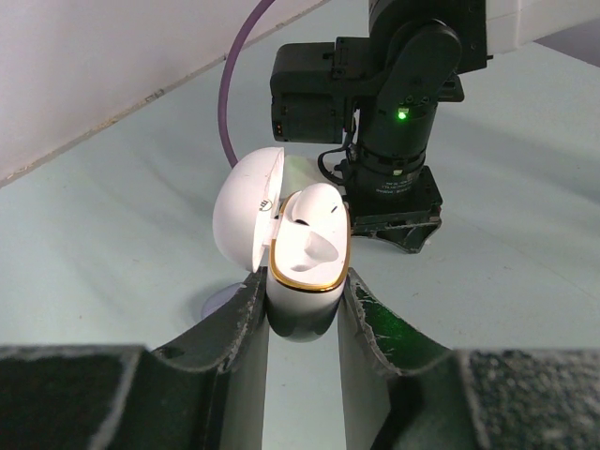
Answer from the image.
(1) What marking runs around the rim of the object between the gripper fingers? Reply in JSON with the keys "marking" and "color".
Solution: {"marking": "thin band", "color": "gold"}
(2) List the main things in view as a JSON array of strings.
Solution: ["gripper fingers", "glossy white object with a hinged-looking lid", "black robot arm base", "purple cable", "pale tabletop", "flat greyish-purple round shape", "light-colored wall"]
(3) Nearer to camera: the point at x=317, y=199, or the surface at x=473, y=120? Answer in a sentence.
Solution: The point at x=317, y=199 is closer to the camera.
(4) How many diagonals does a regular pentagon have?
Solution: Five diagonals
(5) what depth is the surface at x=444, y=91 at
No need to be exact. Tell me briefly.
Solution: Somewhere near 281 millimeters.
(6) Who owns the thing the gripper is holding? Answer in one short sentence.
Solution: I can't tell who owns it from the photo.
